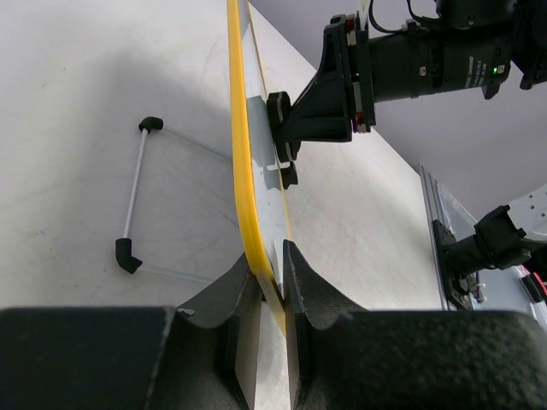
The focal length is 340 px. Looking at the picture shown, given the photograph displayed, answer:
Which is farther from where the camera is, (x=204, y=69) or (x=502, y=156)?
(x=502, y=156)

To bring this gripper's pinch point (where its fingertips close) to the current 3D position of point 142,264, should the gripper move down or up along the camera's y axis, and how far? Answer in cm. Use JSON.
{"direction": "down", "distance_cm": 2.1}

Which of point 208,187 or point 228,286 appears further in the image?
point 208,187

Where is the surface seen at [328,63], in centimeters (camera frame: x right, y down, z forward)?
(4.4, -12.5, 28.3)

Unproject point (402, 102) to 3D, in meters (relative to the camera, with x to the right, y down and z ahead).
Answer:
(0.288, -0.246, 0.764)

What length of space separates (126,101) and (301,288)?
0.938ft

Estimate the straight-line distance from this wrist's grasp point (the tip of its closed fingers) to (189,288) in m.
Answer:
0.129

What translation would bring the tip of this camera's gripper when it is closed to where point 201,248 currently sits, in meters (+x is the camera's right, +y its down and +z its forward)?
(-0.061, 0.015, 0.130)

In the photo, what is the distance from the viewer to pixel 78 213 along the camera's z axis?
227 mm

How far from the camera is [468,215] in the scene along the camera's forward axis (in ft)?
2.991

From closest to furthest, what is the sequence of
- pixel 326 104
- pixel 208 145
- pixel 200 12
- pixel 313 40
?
pixel 326 104
pixel 208 145
pixel 200 12
pixel 313 40

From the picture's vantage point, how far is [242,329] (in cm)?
6.8

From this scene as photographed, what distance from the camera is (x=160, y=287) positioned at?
239mm

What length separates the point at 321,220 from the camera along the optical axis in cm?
42.1

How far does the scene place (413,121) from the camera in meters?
0.788

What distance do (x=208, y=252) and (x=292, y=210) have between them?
0.453 ft

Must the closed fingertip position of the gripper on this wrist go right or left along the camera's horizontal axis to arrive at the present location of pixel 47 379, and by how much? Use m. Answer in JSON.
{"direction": "left", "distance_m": 0.019}

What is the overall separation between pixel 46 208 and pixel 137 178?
0.231 ft

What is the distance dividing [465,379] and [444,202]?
2.915ft

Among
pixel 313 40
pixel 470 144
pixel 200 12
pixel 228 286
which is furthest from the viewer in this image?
pixel 470 144

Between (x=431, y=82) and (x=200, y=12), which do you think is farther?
(x=200, y=12)

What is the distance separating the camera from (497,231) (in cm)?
54.5

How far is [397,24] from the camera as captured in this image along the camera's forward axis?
26.34 inches

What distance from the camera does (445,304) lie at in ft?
1.761

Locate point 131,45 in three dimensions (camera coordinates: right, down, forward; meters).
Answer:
(-0.153, -0.174, 0.350)

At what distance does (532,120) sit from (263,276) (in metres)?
0.872

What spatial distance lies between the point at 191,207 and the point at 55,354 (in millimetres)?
270
